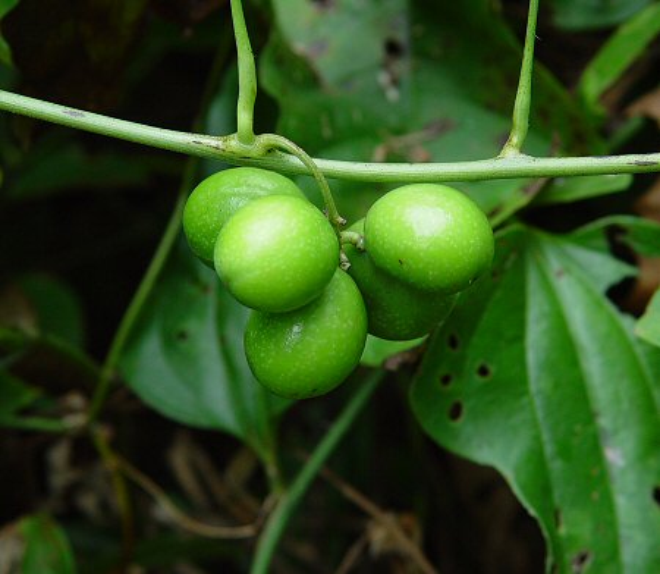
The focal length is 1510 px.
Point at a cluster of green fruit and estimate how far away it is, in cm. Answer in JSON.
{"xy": [316, 279], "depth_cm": 11.0}
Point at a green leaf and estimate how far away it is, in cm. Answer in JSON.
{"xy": [197, 355], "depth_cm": 17.0}
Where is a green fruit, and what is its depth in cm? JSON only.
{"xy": [429, 237], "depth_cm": 11.0}
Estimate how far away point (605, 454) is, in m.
0.149
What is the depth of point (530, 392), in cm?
15.0
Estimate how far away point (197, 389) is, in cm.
16.9
